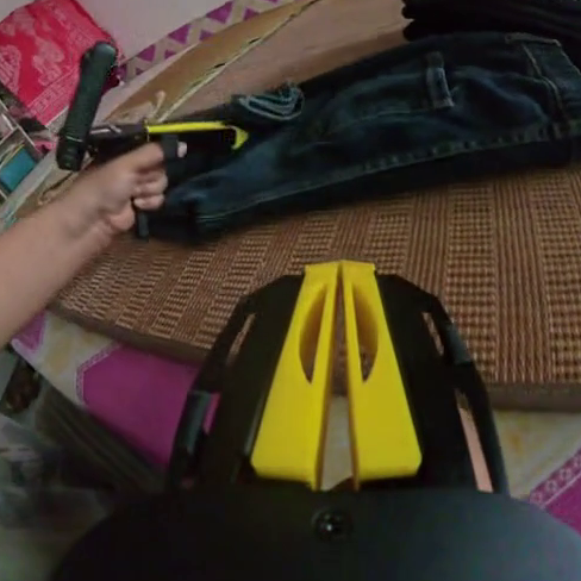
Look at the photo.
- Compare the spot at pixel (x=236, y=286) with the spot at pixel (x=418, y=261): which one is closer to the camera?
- the spot at pixel (x=418, y=261)
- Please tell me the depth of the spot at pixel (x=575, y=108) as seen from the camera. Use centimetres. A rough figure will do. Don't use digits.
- twenty-one centimetres
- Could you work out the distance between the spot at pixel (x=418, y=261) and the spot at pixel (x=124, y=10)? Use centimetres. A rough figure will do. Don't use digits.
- three hundred twenty-five centimetres
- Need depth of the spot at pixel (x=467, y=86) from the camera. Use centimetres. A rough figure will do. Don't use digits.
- twenty-eight centimetres
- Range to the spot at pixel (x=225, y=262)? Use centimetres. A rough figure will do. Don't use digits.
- thirty-nine centimetres
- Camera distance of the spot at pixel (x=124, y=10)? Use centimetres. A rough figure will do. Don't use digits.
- two hundred six centimetres
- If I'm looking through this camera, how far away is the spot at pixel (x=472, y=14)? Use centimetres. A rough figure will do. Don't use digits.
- thirty-three centimetres
